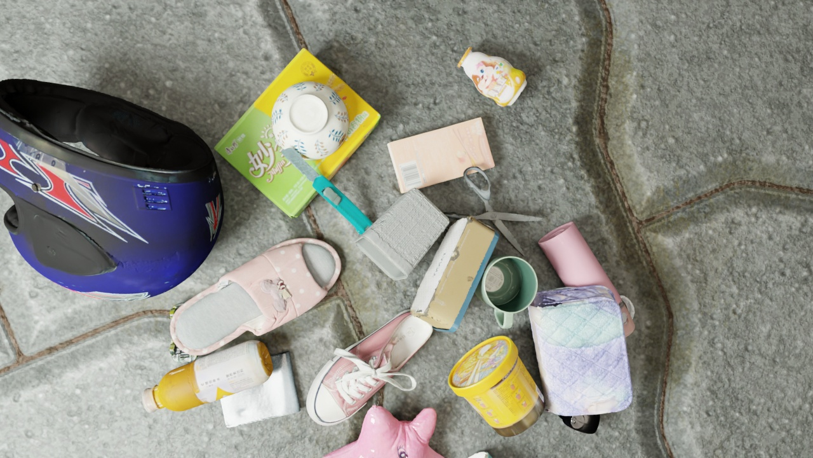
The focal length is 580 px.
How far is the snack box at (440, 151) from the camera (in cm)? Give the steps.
Edge pixels: (394, 168), (488, 142)
Real span parallel to the image plane ≈ 15.8 cm
Span in the image = sqrt((488 - 394)^2 + (168 - 142)^2) = 98 px
Distance = focal length * real span / span in the image = 580 * 15.8 / 98 = 93.5 cm
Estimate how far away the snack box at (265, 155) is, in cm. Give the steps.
Edge pixels: (344, 81), (253, 185)
Real span parallel to the image plane ≈ 21.2 cm
Span in the image = sqrt((344 - 253)^2 + (185 - 81)^2) = 138 px
Distance = focal length * real span / span in the image = 580 * 21.2 / 138 = 89.1 cm
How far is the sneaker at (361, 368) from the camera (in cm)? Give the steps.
Edge pixels: (306, 402), (433, 330)
Real span parallel to the image plane ≈ 22.4 cm
Span in the image = sqrt((433 - 306)^2 + (402 - 330)^2) = 146 px
Distance = focal length * real span / span in the image = 580 * 22.4 / 146 = 89.0 cm
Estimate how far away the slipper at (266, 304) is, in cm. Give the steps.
Edge pixels: (174, 346), (336, 252)
Real span parallel to the image plane ≈ 28.4 cm
Span in the image = sqrt((336 - 174)^2 + (346 - 252)^2) = 187 px
Distance = focal length * real span / span in the image = 580 * 28.4 / 187 = 88.1 cm
